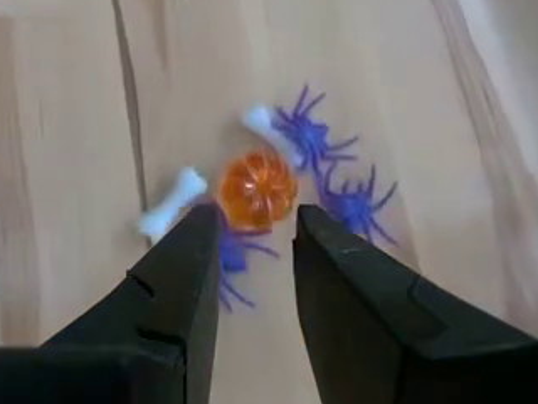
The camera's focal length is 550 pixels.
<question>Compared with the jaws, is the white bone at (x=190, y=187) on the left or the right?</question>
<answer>left</answer>
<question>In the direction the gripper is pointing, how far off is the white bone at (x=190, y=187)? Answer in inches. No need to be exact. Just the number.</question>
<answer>2</answer>
